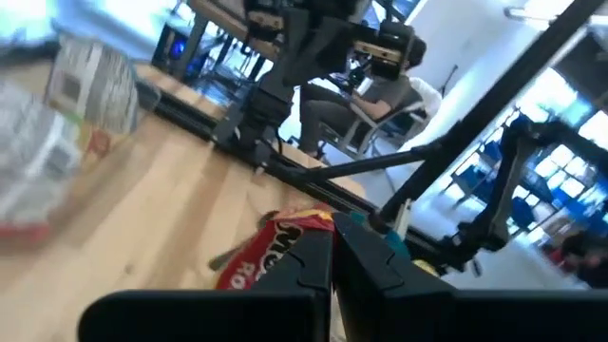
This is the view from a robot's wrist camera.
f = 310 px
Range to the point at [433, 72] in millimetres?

About 4044 millimetres.

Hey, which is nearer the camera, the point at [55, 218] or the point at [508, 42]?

The point at [55, 218] is in front.

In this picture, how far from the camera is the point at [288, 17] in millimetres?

The camera is 302 millimetres from the point at [288, 17].

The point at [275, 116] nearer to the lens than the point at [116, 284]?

no

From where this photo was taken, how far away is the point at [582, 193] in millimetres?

Estimated at 3991 millimetres.

